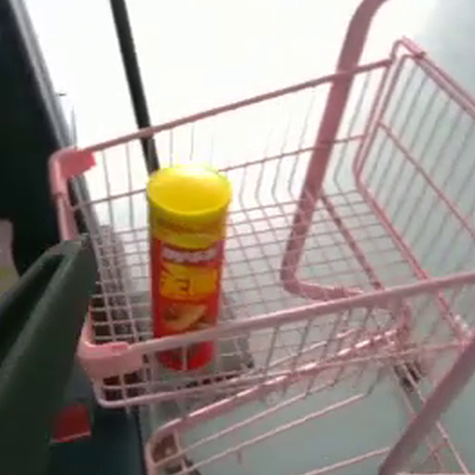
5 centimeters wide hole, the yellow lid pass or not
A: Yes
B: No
B

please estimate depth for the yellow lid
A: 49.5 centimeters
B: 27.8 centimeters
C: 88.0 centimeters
A

